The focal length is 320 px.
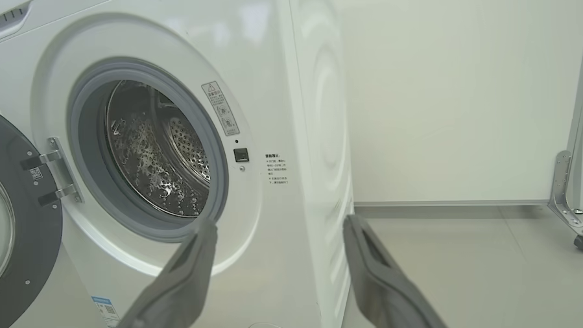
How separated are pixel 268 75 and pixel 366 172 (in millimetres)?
769

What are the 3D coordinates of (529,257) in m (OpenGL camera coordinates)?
(0.648, -0.254, -0.871)

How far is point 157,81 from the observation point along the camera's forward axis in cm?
48.3

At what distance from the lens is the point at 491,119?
968 mm

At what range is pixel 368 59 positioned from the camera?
0.996 meters

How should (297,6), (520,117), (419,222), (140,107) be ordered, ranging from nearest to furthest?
1. (297,6)
2. (140,107)
3. (520,117)
4. (419,222)

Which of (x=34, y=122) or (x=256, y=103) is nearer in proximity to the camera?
(x=256, y=103)

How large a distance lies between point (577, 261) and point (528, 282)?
6.63 inches

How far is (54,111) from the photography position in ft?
1.873

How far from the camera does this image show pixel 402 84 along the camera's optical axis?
99.6cm

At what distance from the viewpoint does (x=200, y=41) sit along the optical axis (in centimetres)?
43.2

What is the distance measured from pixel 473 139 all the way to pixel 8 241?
3.818ft

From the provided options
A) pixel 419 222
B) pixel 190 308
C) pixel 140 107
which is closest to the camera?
pixel 190 308

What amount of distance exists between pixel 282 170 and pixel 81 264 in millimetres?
569

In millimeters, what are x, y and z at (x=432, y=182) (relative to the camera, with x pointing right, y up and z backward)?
(463, -63, -1075)

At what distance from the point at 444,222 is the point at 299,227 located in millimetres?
800

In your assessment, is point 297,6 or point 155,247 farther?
point 155,247

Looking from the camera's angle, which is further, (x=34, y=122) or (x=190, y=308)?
(x=34, y=122)

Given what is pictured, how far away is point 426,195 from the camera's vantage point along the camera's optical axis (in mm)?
1097

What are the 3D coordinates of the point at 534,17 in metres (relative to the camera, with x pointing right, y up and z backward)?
(0.630, 0.379, -0.860)

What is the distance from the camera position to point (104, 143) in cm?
63.3

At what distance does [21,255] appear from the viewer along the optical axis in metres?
0.538

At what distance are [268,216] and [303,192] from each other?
7.3cm
